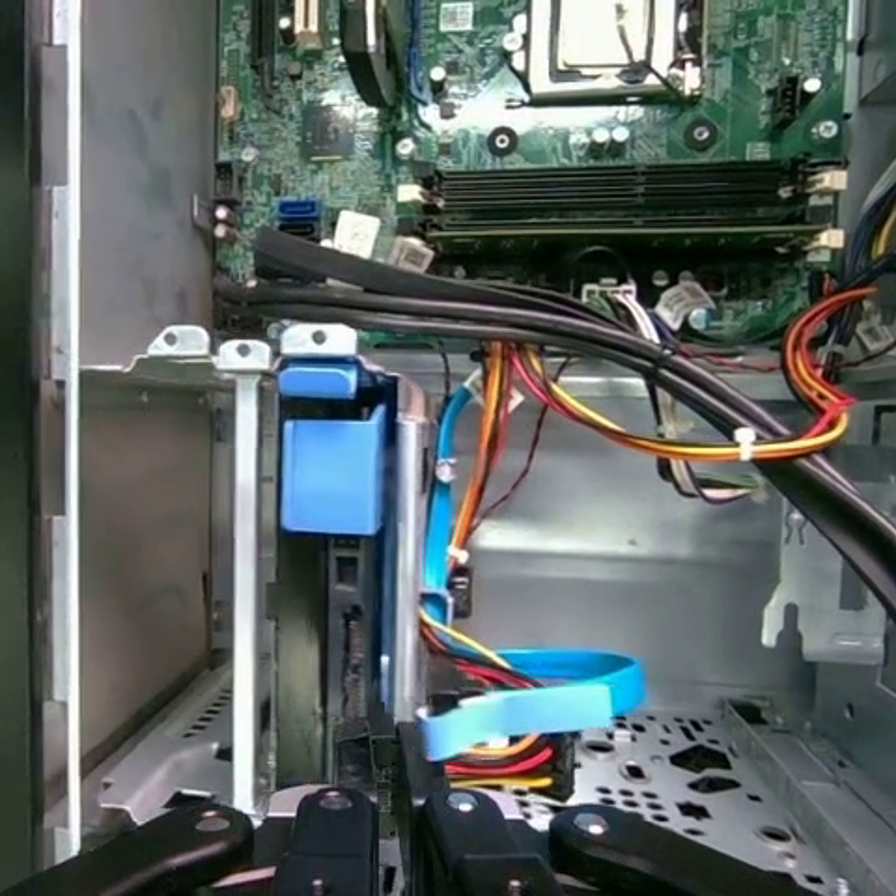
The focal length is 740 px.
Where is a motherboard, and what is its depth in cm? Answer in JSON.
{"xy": [583, 148], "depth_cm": 28.8}
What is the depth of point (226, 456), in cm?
33.4
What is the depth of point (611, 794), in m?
0.24
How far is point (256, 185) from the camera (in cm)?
31.3
